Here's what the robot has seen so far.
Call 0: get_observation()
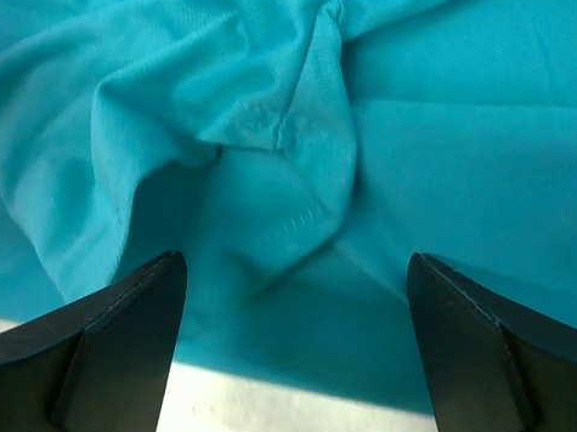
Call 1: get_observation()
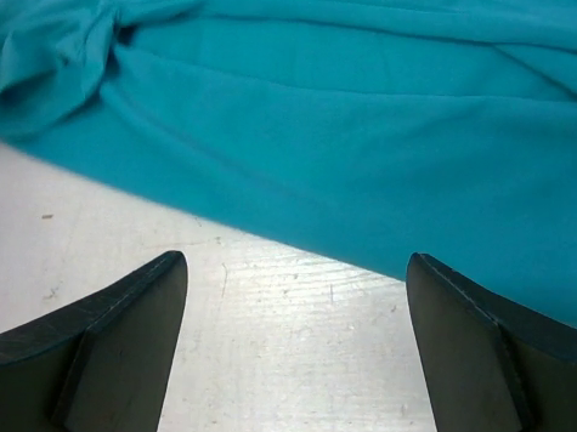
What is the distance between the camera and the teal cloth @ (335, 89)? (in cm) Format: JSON {"value_cm": 28.7}
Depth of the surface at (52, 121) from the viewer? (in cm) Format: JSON {"value_cm": 36.0}
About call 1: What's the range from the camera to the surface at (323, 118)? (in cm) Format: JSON {"value_cm": 28.7}
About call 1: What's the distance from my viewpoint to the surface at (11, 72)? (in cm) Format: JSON {"value_cm": 35.1}
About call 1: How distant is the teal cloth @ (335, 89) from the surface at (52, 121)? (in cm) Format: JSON {"value_cm": 21.9}
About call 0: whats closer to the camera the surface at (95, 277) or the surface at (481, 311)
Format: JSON {"value": "surface at (481, 311)"}
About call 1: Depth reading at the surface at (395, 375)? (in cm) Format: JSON {"value_cm": 25.2}
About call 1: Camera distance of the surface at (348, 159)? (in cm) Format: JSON {"value_cm": 27.8}
